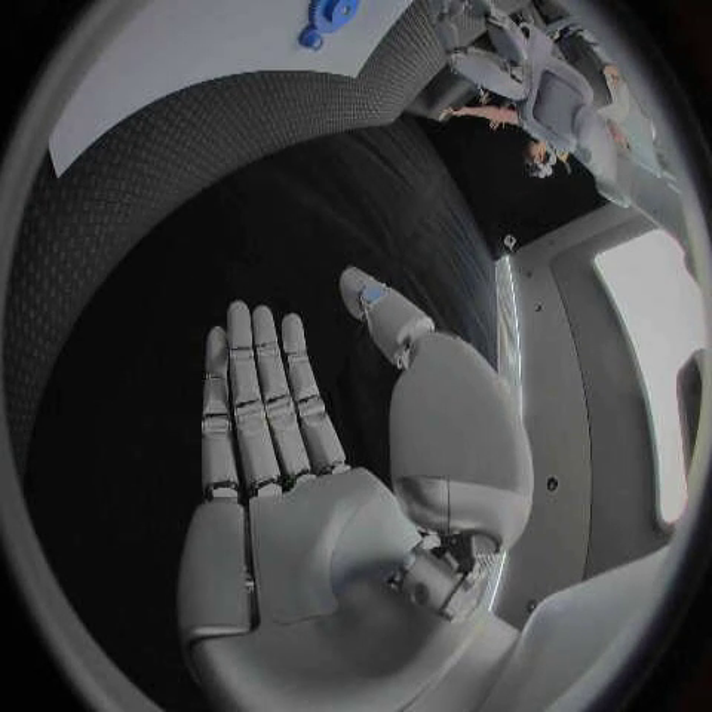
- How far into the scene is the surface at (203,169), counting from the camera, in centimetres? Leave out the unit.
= 15.1
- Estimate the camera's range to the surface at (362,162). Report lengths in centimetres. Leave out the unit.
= 101.5
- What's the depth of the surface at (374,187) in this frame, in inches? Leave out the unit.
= 41.0
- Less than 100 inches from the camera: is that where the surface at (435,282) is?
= yes
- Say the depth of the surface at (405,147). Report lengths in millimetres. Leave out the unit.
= 1426
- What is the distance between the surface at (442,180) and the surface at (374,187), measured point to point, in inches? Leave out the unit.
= 59.0
